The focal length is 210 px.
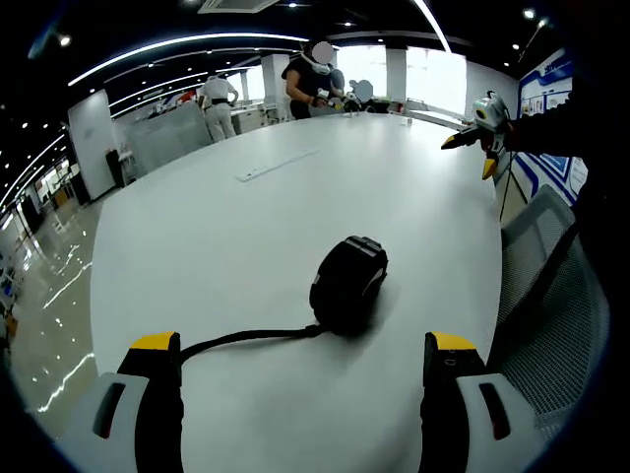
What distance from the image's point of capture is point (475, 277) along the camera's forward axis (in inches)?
9.43

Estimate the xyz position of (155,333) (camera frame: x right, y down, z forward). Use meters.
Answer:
(-0.204, 0.121, 0.197)

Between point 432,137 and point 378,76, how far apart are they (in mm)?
4886

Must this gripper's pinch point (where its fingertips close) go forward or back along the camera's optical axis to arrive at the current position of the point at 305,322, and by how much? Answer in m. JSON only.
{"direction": "forward", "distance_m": 0.102}

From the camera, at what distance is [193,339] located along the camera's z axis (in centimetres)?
19.8

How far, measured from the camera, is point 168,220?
0.398m

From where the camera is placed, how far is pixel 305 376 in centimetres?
17.0

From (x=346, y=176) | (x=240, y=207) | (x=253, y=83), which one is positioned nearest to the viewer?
(x=240, y=207)

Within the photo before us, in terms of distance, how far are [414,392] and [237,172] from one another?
62.9 centimetres

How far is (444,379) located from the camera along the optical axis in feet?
0.197

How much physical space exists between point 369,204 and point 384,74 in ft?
18.888

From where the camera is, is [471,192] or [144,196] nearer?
[471,192]

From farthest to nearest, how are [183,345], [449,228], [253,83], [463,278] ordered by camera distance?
[253,83]
[449,228]
[463,278]
[183,345]

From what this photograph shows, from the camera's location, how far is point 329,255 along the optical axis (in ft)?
0.582

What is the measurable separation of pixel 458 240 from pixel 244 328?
0.360 metres

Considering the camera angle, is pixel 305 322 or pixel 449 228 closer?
pixel 305 322

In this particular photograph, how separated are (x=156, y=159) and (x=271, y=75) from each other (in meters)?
5.948

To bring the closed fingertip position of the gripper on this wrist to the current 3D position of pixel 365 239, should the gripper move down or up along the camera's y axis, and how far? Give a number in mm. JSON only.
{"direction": "up", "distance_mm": 60}

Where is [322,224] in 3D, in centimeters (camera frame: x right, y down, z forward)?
(2.0, -2.9, 35.1)

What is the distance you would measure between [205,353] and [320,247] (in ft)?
0.697

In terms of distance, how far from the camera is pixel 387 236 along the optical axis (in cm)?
32.1

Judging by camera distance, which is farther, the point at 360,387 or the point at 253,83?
the point at 253,83

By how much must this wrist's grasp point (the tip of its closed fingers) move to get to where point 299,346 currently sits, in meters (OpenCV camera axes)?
(-0.014, 0.049, 0.080)

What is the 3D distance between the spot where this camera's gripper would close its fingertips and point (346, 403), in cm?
10.0

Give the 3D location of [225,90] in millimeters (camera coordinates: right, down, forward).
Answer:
(-1100, -1971, 2028)

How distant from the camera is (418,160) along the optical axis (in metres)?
0.613

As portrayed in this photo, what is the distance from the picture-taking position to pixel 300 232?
33.8cm
